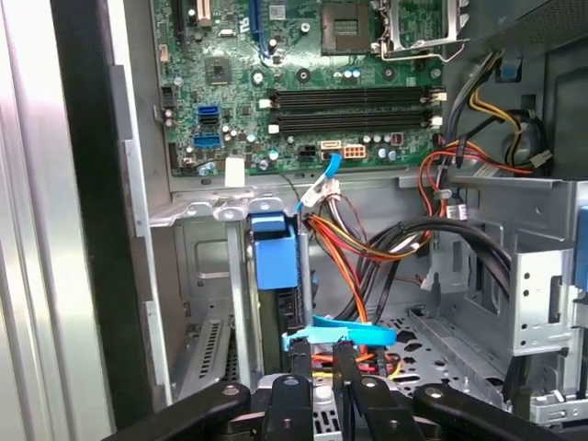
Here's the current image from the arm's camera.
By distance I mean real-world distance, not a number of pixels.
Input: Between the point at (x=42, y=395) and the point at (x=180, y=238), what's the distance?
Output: about 21.0 centimetres
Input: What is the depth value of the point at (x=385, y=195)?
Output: about 35.3 centimetres
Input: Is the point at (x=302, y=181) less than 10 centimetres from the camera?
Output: no
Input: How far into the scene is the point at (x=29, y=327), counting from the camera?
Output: about 34.4 centimetres
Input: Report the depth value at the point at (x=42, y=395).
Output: about 35.4 centimetres
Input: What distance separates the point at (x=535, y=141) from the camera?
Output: about 35.3 centimetres
